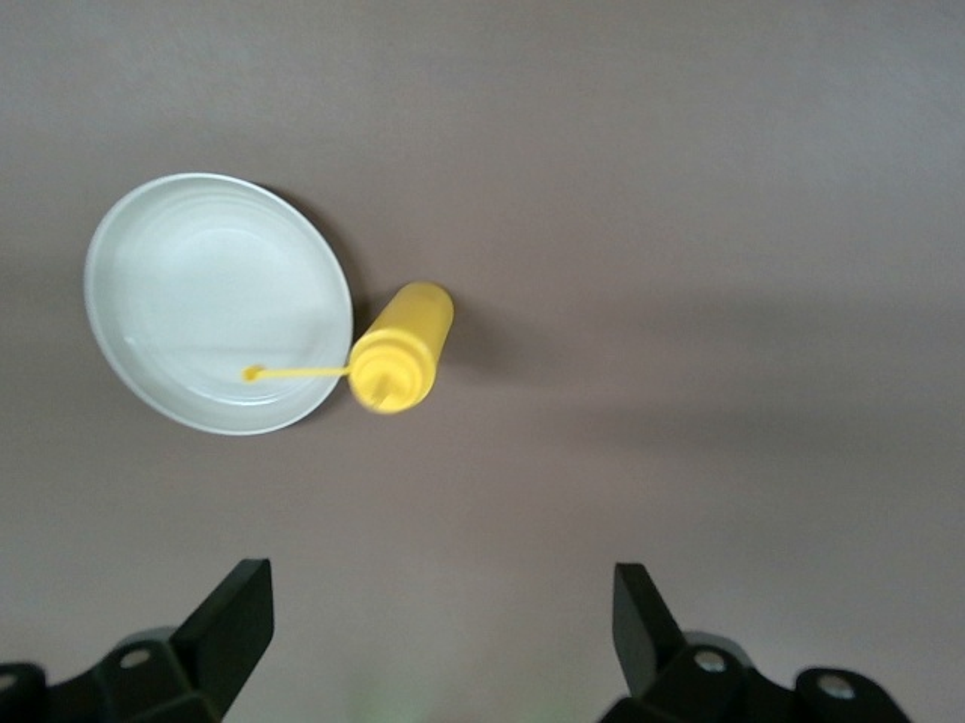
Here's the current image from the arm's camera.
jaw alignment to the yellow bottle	Left 35 mm; up 45 mm
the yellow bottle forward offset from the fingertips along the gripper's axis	146 mm
